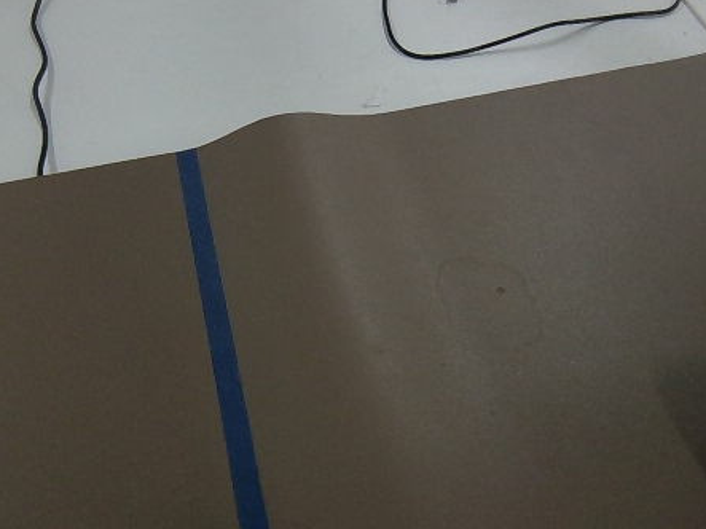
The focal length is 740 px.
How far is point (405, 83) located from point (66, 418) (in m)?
0.357

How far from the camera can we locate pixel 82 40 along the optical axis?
573mm

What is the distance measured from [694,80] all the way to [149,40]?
38.9 cm

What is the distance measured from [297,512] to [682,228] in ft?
0.703

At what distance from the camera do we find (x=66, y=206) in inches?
13.62

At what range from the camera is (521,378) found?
0.295 meters

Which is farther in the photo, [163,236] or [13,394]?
[163,236]

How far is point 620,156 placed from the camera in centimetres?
36.4

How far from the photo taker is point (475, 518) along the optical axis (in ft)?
0.863

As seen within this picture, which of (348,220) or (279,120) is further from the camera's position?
(279,120)

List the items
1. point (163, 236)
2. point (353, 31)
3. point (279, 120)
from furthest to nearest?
point (353, 31), point (279, 120), point (163, 236)

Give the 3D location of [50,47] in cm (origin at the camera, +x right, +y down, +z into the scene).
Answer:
(-23.0, -16.6, 56.8)

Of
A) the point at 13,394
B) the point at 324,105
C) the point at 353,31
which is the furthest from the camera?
the point at 353,31

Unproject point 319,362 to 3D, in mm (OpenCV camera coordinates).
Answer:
(-14, 40, 299)

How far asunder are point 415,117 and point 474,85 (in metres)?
0.184

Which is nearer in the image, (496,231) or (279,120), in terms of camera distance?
(496,231)

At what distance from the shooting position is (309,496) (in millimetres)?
268

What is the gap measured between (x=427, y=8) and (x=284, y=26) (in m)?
0.116

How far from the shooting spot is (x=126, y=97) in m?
0.535

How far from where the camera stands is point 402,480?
0.271 meters

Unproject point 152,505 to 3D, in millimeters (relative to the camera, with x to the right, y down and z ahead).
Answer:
(-72, 87, 266)

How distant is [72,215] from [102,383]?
0.296ft

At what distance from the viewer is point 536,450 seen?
0.278 meters
